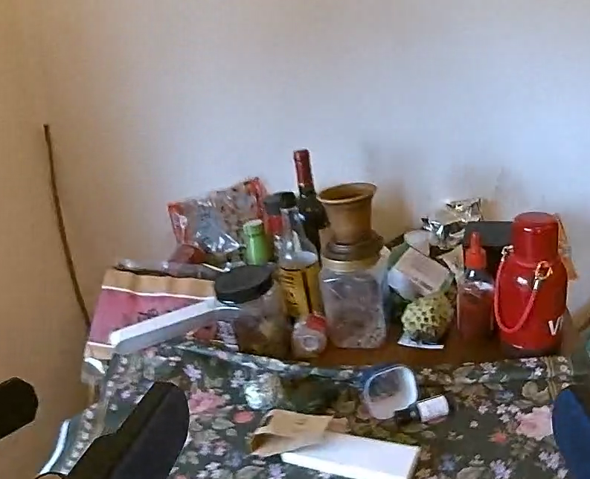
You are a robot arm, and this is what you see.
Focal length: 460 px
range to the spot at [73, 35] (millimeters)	964
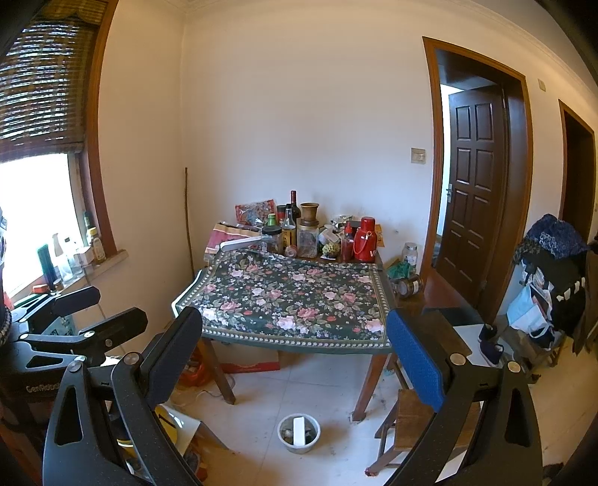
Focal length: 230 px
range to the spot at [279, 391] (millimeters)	1124
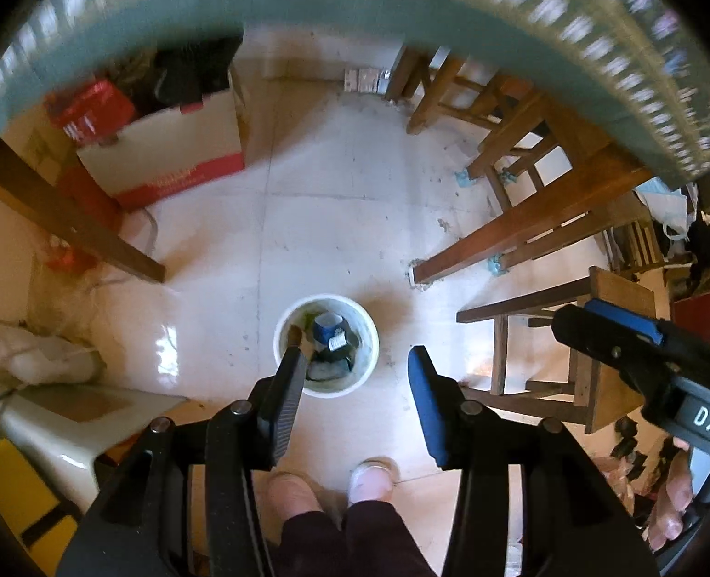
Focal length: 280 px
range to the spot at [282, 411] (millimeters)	79
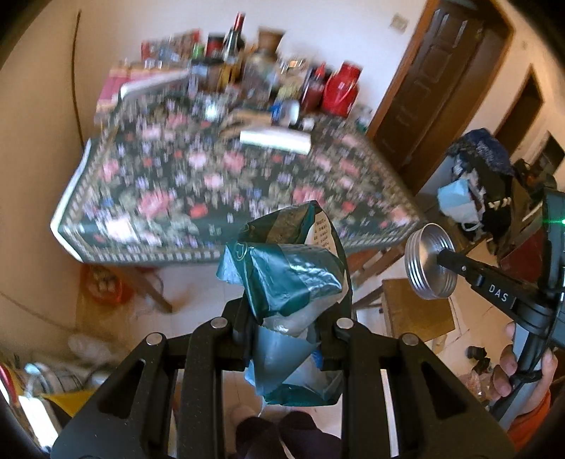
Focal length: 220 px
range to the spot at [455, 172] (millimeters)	1203
